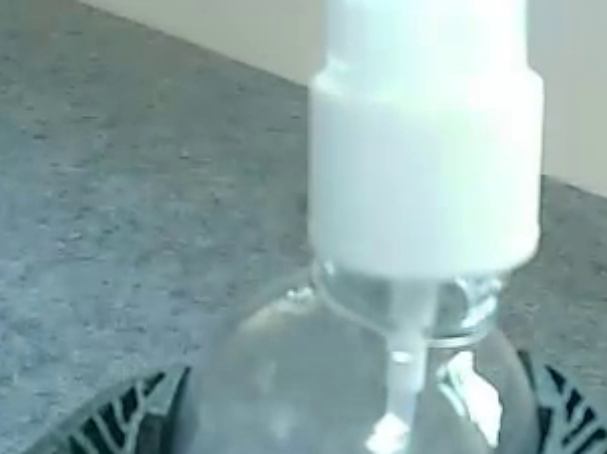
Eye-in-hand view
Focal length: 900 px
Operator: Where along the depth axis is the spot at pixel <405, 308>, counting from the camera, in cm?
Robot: 8.5cm
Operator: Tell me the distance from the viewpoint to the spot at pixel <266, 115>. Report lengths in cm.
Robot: 49.4cm
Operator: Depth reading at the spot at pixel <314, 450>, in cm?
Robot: 9.0cm
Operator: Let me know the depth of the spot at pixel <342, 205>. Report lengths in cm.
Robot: 8.3cm
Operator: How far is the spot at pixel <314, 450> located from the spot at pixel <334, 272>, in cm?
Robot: 1.8cm
